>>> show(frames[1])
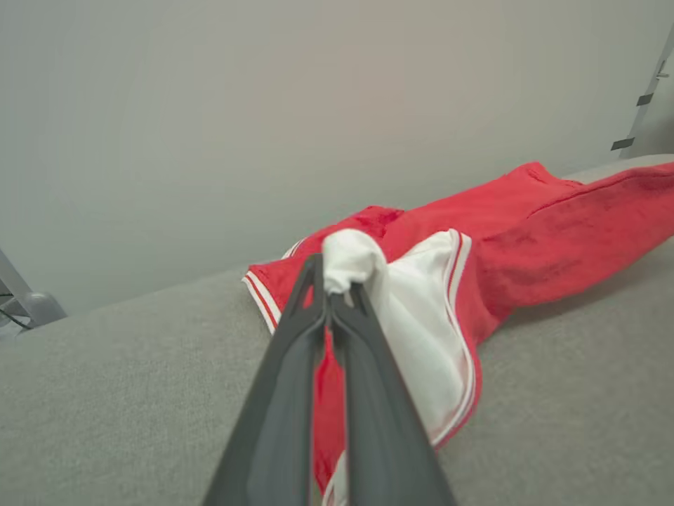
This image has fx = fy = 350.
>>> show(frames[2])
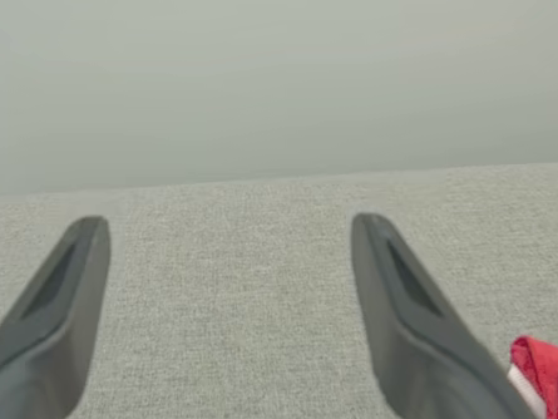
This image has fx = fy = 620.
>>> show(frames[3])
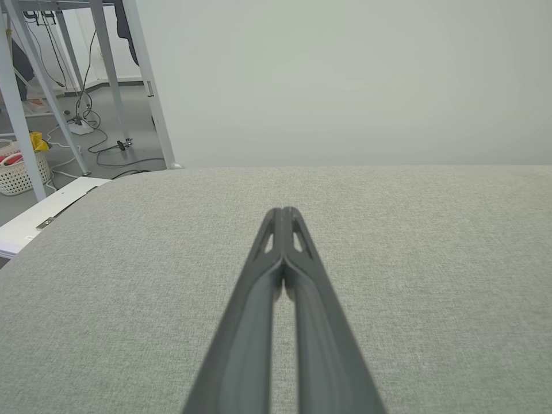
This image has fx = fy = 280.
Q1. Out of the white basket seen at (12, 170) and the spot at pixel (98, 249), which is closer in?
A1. The spot at pixel (98, 249) is in front.

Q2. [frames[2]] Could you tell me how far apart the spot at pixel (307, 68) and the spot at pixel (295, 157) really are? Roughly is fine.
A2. Roughly 106 mm.

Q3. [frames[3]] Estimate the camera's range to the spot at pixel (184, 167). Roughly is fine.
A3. Estimated at 771 mm.

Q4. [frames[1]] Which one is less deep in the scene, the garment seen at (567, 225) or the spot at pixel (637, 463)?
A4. I'd say the spot at pixel (637, 463).

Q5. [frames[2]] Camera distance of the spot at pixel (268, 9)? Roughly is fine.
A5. Around 612 mm.

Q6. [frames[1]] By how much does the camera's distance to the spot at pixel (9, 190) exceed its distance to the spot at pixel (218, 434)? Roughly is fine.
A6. Estimated 209 mm.

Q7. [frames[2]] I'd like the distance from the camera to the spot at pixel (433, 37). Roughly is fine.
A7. It's 634 mm away.

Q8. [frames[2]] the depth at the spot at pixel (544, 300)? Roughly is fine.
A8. 319 mm.

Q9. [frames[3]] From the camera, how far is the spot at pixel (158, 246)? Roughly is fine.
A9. Close to 312 mm.

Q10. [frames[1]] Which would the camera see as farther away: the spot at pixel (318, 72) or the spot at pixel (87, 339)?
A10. The spot at pixel (318, 72).

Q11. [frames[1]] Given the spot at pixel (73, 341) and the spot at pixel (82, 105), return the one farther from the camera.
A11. That would be the spot at pixel (82, 105).

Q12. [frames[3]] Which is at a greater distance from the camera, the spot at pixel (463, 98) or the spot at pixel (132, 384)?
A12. The spot at pixel (463, 98) is deeper.

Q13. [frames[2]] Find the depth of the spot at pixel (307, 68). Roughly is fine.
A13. Approximately 646 mm.

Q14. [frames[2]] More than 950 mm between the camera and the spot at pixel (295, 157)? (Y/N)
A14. N.

